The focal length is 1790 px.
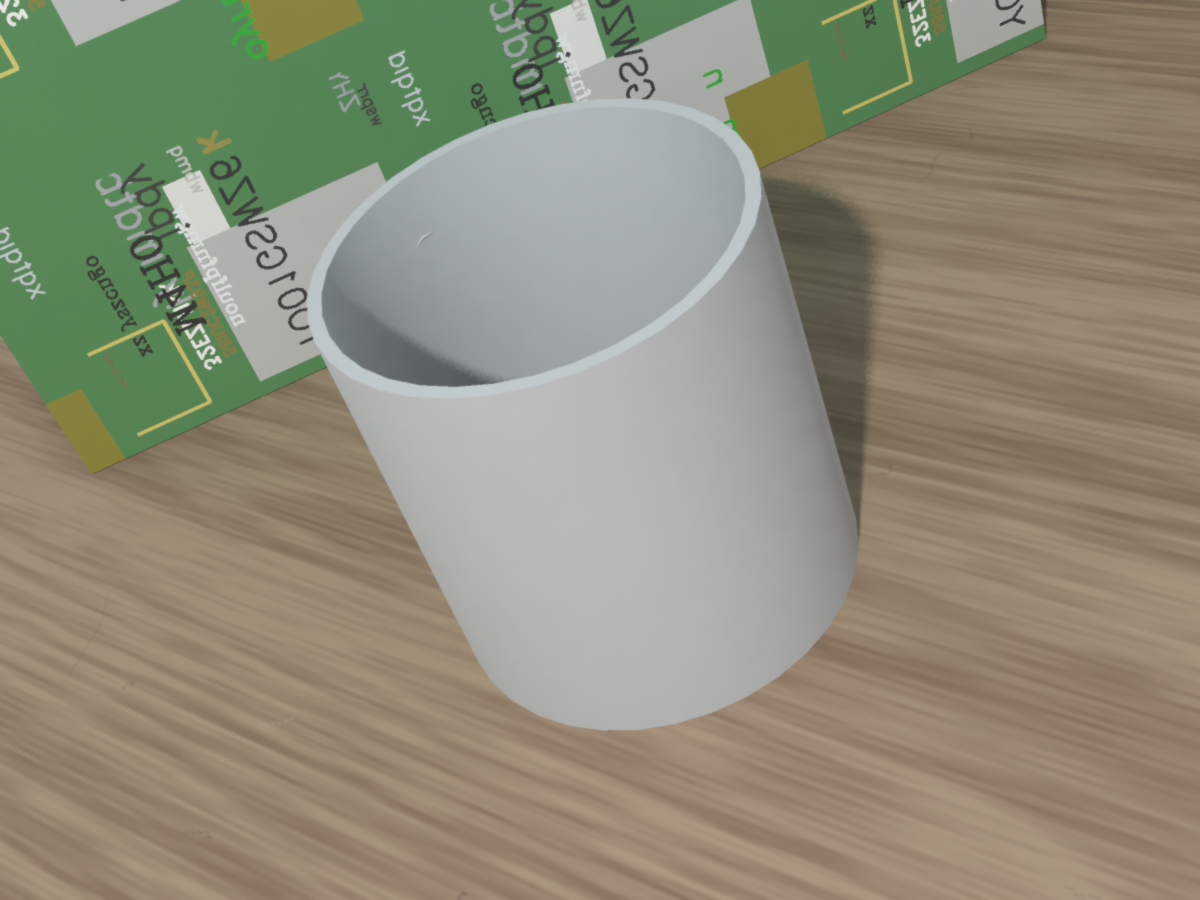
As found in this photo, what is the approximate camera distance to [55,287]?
1.504 ft

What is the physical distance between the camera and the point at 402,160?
0.470m

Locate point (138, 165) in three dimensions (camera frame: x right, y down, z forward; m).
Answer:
(-0.115, -0.071, 0.447)

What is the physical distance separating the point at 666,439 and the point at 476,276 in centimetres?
8.8

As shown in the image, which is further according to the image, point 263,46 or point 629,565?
point 263,46

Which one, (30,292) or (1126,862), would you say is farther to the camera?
(30,292)

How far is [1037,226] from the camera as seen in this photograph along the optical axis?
0.455 m

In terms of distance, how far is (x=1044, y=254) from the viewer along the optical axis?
0.446 metres

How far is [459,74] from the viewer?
1.513 ft

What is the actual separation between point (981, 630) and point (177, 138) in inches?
9.06

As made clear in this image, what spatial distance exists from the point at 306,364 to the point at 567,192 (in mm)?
135

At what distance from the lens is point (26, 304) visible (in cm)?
45.8

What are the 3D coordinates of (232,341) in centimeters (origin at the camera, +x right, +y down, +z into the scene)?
(-9.9, -2.9, 48.4)

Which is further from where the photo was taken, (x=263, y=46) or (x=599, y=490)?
(x=263, y=46)

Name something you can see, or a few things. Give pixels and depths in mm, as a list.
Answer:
- mug [617,464]: 324 mm

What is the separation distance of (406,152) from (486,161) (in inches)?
3.69

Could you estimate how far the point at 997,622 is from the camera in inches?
14.42

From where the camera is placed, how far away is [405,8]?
0.446 meters
